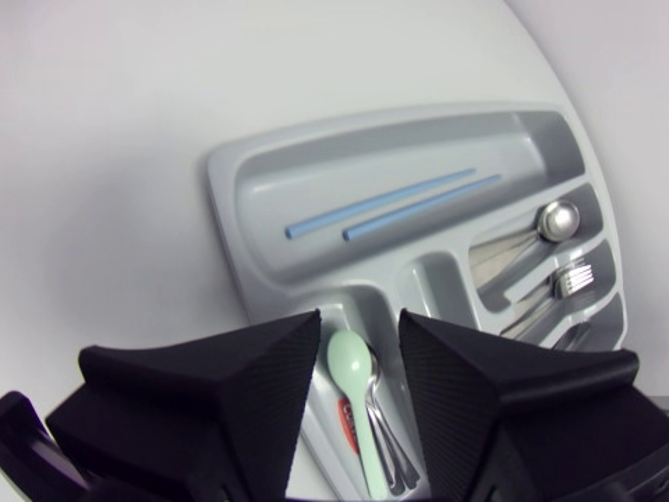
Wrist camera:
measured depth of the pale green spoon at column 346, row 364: 17.2cm.
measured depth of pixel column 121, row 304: 15.1cm.
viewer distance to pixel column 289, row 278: 17.6cm.
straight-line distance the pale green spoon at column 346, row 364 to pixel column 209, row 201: 12.3cm.
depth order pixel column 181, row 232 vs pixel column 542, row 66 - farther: Pixel column 542, row 66.
